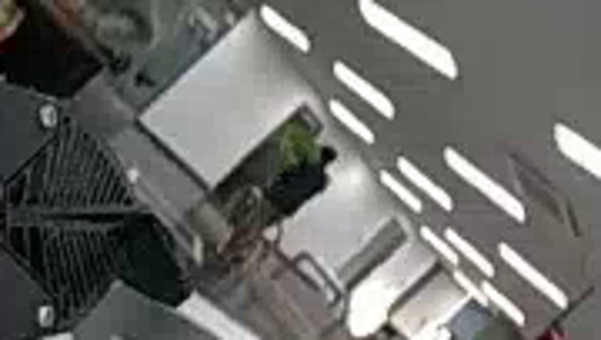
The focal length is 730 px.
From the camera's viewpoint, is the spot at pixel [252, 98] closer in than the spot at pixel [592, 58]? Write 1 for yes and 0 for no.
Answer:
0
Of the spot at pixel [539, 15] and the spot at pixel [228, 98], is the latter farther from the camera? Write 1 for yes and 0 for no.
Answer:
1
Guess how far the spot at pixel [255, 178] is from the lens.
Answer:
9.5 m.
